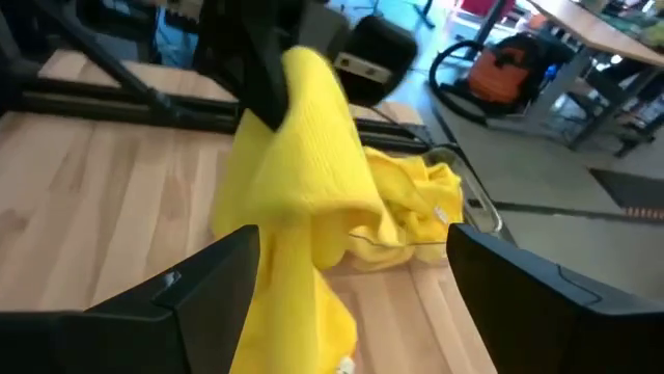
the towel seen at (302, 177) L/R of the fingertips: left
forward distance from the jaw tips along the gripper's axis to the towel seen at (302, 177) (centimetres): 2.6
